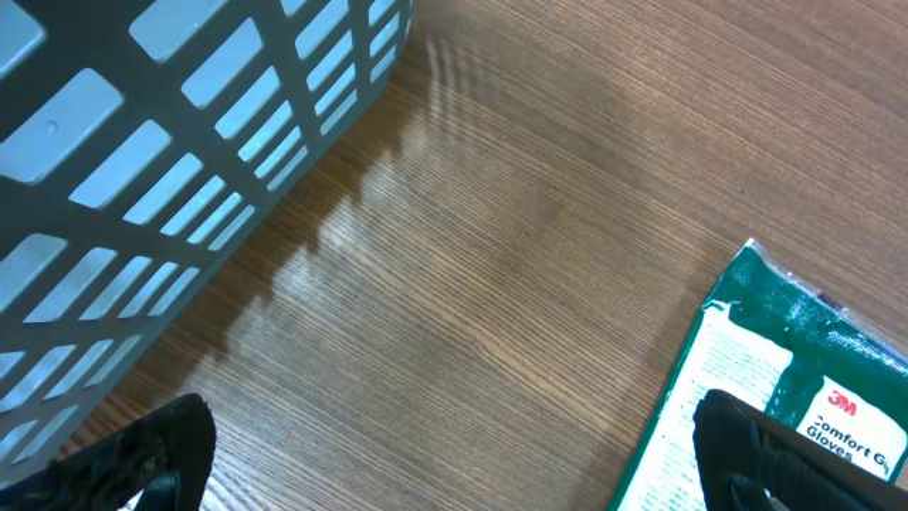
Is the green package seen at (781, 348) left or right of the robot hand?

The green package seen at (781, 348)? right.

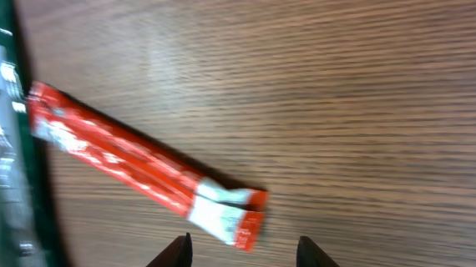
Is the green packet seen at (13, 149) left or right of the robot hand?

The green packet seen at (13, 149)? left.

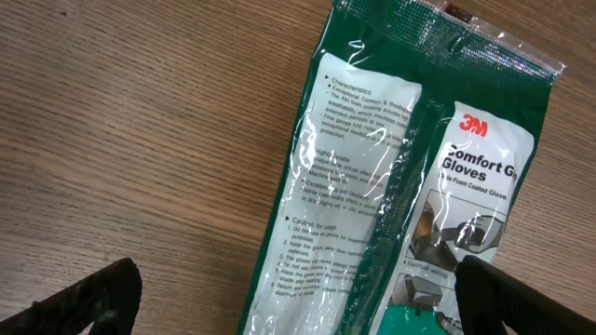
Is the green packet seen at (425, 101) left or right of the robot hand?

The green packet seen at (425, 101)? right.

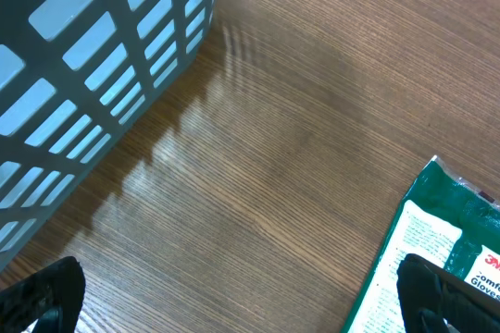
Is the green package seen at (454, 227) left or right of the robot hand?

The green package seen at (454, 227)? right.

